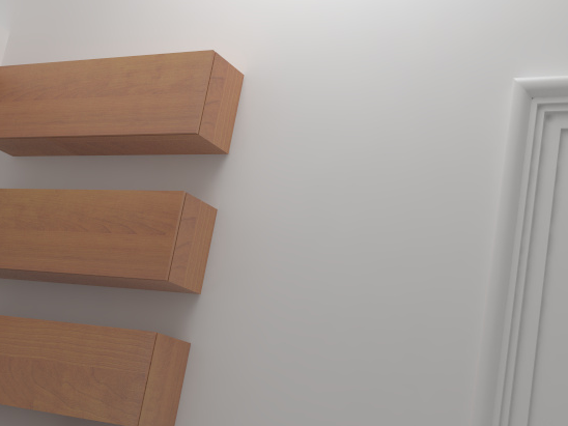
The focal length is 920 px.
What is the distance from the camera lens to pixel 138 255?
8.09ft

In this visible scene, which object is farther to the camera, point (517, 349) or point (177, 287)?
point (177, 287)

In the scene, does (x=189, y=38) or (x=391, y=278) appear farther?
(x=189, y=38)

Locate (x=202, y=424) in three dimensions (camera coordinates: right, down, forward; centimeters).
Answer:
(-21, 55, 240)

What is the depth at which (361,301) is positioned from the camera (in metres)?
2.28

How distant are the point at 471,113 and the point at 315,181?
1.47 ft

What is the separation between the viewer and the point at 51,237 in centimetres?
265

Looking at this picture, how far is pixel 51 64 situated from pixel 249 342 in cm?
111

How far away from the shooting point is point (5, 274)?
282 cm

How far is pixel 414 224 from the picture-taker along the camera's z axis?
7.47ft

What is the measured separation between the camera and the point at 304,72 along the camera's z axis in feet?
8.50

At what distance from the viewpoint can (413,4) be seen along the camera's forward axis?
97.6 inches

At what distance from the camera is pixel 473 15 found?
2377 mm

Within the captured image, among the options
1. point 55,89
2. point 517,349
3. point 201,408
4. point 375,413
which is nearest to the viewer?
point 517,349

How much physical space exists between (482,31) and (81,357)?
1.35 meters

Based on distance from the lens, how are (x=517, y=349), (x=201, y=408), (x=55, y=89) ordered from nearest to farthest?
(x=517, y=349), (x=201, y=408), (x=55, y=89)

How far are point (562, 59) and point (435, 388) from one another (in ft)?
2.78

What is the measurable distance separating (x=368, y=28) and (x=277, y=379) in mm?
982

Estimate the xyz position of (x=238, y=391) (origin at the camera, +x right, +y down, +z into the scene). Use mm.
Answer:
(-117, 463, 2379)

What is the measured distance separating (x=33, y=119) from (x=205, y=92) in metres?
0.62

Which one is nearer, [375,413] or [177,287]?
[375,413]

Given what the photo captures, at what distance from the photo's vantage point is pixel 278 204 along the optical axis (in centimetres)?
250

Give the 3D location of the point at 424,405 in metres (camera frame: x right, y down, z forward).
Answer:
(0.33, 0.45, 2.12)
